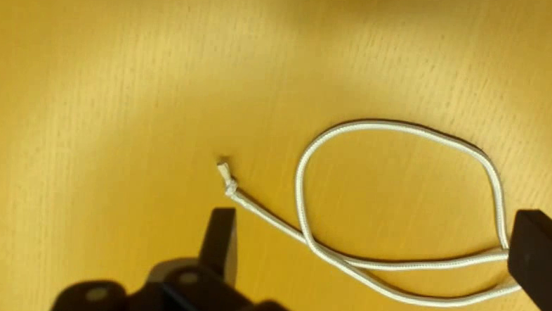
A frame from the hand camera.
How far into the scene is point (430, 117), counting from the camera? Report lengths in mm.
Roughly 364mm from the viewpoint.

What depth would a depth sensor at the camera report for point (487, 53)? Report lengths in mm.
Close to 343mm.

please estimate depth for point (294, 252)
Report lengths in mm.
418mm or so.

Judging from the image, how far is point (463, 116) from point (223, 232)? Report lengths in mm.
My estimate is 269mm.

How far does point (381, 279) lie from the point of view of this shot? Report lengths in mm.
The camera is 420mm from point (381, 279).

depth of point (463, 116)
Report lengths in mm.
It's 361mm away.

